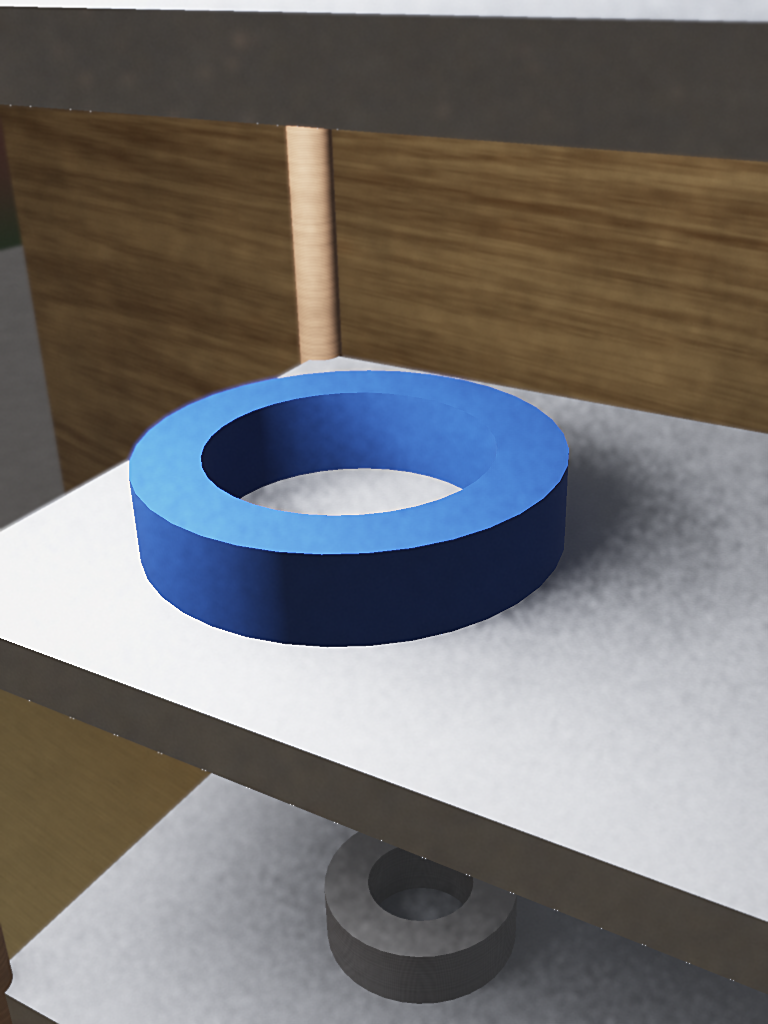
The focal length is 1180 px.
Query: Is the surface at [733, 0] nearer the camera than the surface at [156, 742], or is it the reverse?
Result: The surface at [733, 0].
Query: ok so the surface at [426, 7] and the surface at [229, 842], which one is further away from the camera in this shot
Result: The surface at [229, 842].
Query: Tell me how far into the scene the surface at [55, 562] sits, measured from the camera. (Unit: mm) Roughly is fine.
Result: 304 millimetres.
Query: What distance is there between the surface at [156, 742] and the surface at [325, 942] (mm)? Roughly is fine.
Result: 137 millimetres.
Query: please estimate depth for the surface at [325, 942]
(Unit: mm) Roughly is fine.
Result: 364 millimetres.
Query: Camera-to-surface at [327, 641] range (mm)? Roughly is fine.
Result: 265 millimetres.
